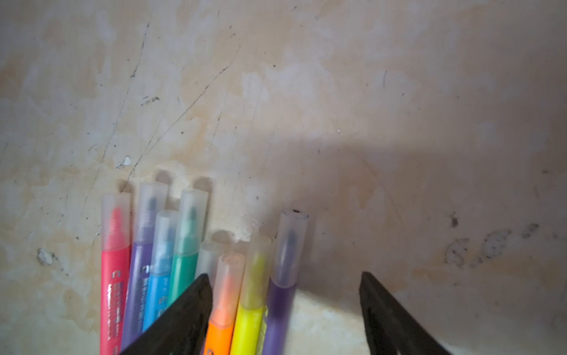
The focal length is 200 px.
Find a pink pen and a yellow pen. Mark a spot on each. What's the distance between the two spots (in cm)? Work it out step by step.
Pink pen: at (115, 240), depth: about 13.8 cm
Yellow pen: at (260, 247), depth: about 12.2 cm
Difference across the image: about 10.3 cm
Depth difference = 13.8 - 12.2 = 1.6 cm
Straight-line distance = sqrt(difference across the image^2 + depth difference^2) = sqrt(10.3^2 + 1.6^2) = 10.4 cm
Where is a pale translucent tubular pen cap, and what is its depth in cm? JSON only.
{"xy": [115, 221], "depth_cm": 13.9}
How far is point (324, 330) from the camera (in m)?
0.115
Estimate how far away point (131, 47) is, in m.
0.142
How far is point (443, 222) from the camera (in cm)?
9.8
